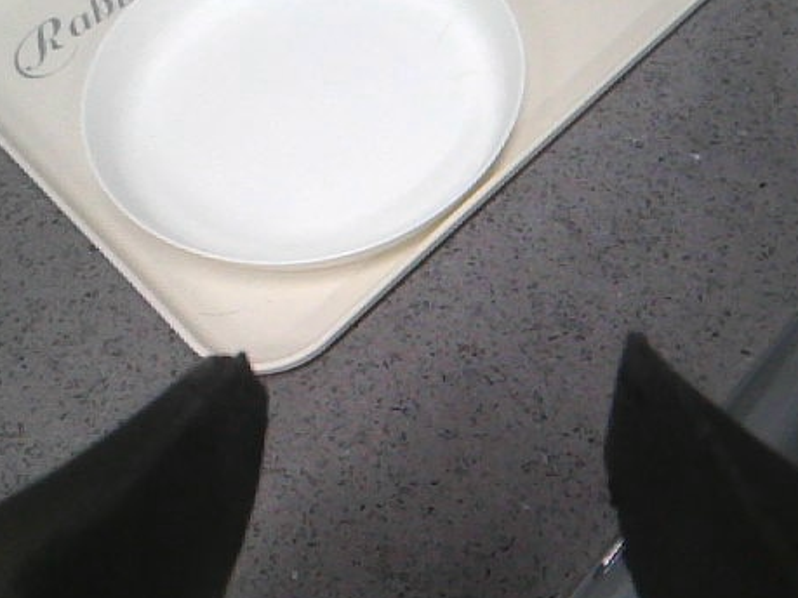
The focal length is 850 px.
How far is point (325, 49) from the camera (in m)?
0.383
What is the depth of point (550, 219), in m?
0.333
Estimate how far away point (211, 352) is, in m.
0.308
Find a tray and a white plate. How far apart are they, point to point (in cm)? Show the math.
Tray: at (11, 39), depth: about 40.5 cm
White plate: at (308, 91), depth: about 37.1 cm
Offset in the image plane: about 14.8 cm
Depth offset = 40.5 - 37.1 = 3.4 cm
Distance = sqrt(offset in the image plane^2 + depth offset^2) = sqrt(14.8^2 + 3.4^2) = 15.2 cm
